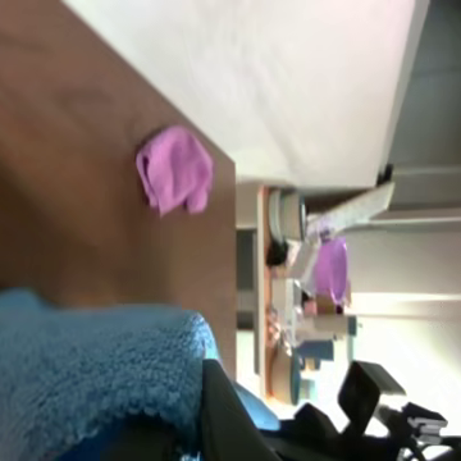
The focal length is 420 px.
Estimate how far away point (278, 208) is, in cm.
141.2
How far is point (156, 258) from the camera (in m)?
0.63
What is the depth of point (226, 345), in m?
0.97
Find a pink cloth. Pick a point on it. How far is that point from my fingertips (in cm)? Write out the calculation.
Where the fingertips would meet: at (180, 378), depth ≈ 9.5 cm
Pink cloth: at (174, 161), depth ≈ 64.2 cm
Ahead = object depth − fingertip depth = 64.2 − 9.5 = 54.7 cm
Right of the fingertips ≈ -1.5 cm
Down from the fingertips ≈ -14.1 cm
Total distance = √(ahead² + right² + down²) = √(54.7² + (-1.5)² + (-14.1)²) = 56.5 cm
